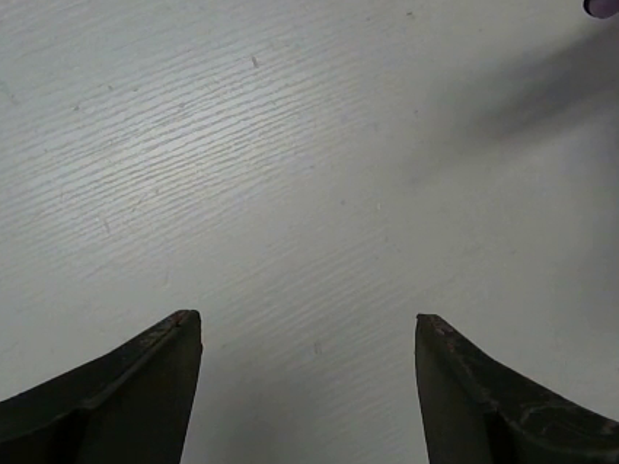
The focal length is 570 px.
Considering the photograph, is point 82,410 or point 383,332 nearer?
point 82,410

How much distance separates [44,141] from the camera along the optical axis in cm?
27.8

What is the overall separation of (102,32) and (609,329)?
0.33 m

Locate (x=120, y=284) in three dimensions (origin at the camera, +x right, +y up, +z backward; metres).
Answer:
(-0.093, -0.026, -0.282)

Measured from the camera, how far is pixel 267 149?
299 millimetres

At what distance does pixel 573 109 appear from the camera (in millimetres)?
335

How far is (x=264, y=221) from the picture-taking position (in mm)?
297

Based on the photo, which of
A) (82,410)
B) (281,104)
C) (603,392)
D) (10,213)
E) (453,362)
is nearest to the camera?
(82,410)

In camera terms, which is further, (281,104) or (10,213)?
(281,104)

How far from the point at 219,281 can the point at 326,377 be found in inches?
3.00

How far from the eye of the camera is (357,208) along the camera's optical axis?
0.31 meters

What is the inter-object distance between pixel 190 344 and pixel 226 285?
15.2 cm

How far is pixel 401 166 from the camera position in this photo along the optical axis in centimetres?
31.3

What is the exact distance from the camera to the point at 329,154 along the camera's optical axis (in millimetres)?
305

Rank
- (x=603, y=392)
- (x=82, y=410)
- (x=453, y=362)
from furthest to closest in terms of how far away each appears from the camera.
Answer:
(x=603, y=392) → (x=453, y=362) → (x=82, y=410)

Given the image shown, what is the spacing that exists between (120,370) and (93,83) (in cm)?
21.9

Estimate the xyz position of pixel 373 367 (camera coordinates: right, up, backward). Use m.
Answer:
(0.035, -0.073, -0.305)

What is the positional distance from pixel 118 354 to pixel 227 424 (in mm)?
194

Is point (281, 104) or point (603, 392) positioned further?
point (603, 392)

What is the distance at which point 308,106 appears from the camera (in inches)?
11.96

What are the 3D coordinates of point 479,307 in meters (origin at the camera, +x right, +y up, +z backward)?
(0.096, -0.043, -0.318)

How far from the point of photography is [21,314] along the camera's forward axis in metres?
0.27

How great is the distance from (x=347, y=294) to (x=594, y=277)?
15.3cm
